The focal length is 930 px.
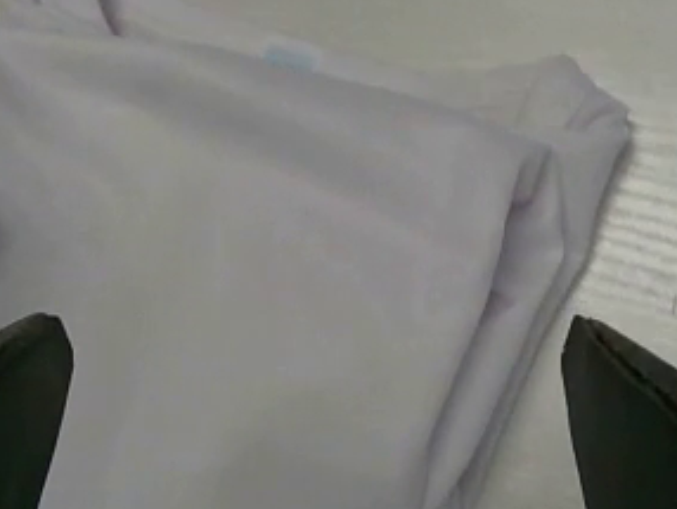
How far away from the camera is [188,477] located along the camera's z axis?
27.7 centimetres

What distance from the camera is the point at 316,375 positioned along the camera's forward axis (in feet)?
0.896

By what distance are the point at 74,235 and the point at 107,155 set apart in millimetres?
29

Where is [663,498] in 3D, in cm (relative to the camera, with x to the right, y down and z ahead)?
(3.7, 2.8, 10.6)

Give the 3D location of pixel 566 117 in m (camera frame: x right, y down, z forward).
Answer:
(0.069, -0.041, 0.278)

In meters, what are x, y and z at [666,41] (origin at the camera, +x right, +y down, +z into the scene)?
(0.097, -0.063, 0.270)

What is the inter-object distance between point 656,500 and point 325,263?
17.6cm

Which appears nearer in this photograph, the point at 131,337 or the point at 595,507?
the point at 595,507

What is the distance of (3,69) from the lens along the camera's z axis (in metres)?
0.327

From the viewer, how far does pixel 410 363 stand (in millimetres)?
265

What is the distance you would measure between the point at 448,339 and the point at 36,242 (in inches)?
5.59

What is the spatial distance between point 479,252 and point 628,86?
0.223ft

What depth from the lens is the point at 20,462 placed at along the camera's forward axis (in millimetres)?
131

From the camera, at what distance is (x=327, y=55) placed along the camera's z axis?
12.23 inches

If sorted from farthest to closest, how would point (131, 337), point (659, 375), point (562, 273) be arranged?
point (131, 337) → point (562, 273) → point (659, 375)

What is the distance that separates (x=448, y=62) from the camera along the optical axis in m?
0.295

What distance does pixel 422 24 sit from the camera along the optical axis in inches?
11.80

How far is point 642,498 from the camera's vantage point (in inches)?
4.42

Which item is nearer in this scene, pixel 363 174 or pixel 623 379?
pixel 623 379

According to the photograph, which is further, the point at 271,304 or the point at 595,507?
the point at 271,304

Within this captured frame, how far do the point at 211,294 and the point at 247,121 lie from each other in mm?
56

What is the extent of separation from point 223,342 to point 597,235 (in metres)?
0.116

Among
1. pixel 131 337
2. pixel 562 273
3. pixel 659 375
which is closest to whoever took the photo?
pixel 659 375
